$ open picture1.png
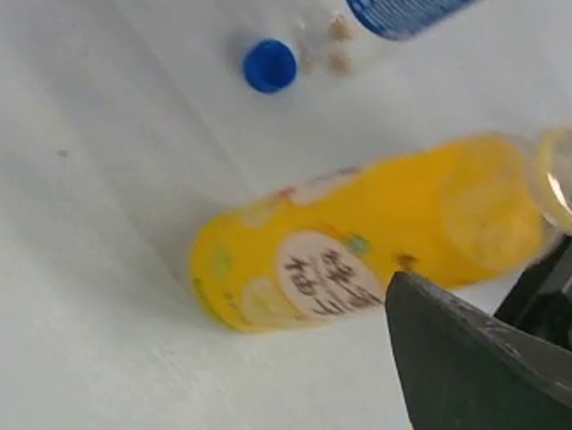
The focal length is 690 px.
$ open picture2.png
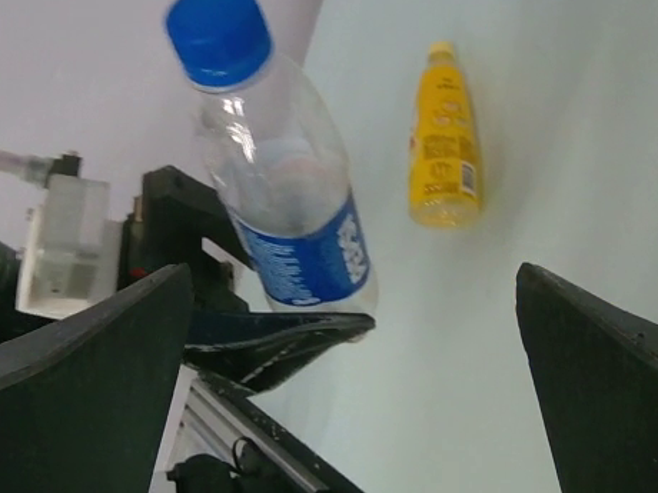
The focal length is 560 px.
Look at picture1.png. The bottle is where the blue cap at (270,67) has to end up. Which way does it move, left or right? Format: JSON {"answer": "right"}
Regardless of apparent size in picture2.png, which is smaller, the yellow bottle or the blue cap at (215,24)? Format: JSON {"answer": "blue cap"}
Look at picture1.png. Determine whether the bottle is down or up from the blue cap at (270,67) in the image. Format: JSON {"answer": "down"}
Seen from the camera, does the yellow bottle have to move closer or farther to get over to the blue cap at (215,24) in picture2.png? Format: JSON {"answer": "closer"}
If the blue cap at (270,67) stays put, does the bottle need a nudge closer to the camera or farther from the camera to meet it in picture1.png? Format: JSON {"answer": "farther"}
